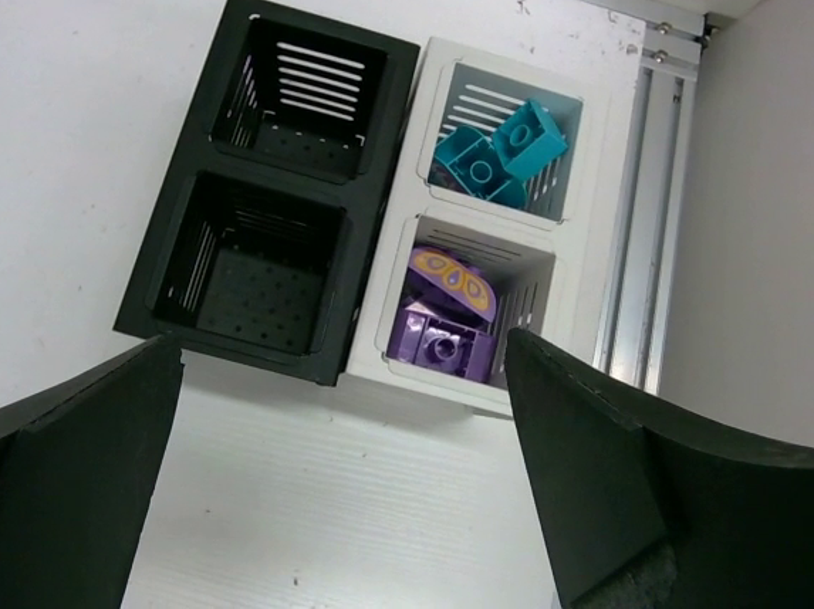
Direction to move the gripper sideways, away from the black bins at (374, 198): left.
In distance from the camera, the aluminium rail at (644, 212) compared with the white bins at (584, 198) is farther.
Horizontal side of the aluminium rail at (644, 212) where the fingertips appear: left
